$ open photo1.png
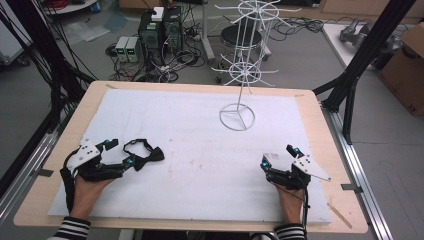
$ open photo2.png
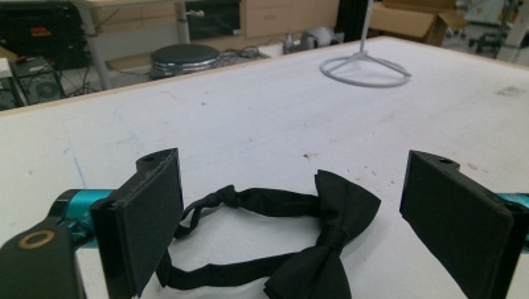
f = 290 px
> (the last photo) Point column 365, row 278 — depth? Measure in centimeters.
about 16.2 centimeters
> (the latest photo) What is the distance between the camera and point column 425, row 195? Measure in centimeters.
about 9.1 centimeters
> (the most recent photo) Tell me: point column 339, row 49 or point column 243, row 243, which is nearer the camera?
point column 243, row 243
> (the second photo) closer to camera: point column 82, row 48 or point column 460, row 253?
point column 460, row 253
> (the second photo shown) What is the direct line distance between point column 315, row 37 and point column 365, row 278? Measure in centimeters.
about 251.4 centimeters
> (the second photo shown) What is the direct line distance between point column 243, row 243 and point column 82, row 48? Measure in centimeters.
about 258.9 centimeters
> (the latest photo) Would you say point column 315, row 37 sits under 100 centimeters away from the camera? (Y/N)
N
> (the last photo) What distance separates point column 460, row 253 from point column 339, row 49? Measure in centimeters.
about 55.4 centimeters
